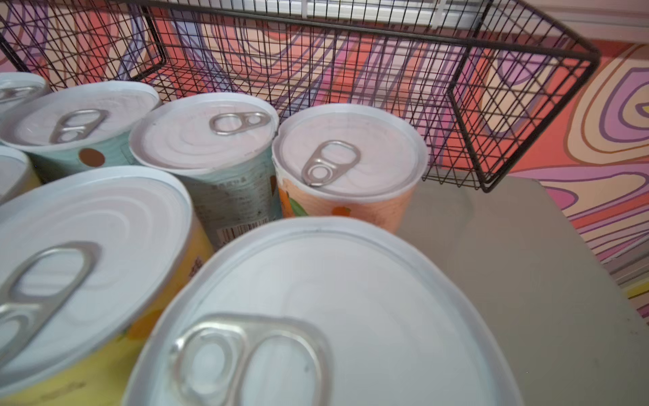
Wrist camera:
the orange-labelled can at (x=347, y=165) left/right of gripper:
right
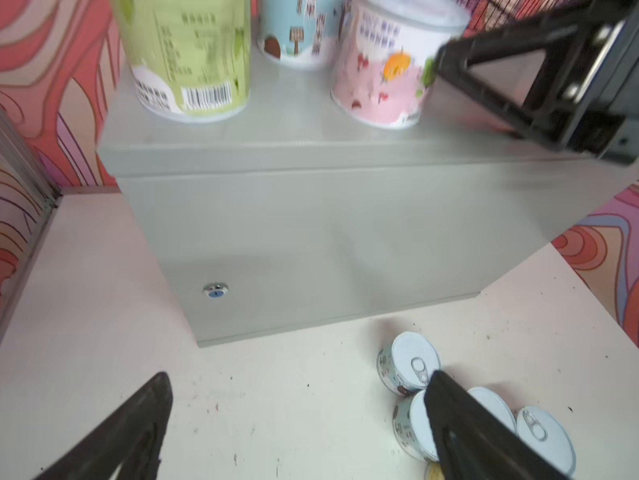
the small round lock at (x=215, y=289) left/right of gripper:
left
